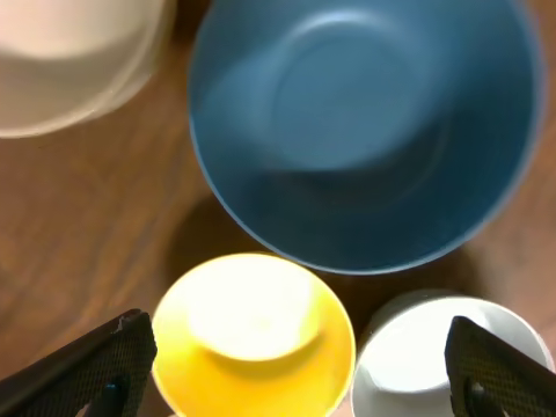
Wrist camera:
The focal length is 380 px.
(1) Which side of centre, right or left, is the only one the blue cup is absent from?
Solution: Left.
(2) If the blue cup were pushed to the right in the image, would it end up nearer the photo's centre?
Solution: No.
